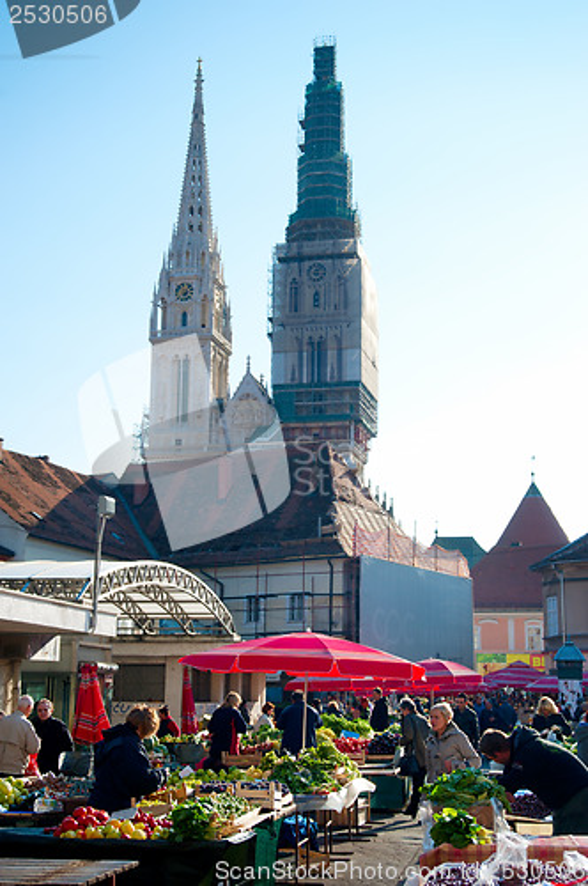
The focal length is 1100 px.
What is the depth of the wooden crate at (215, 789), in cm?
960.2
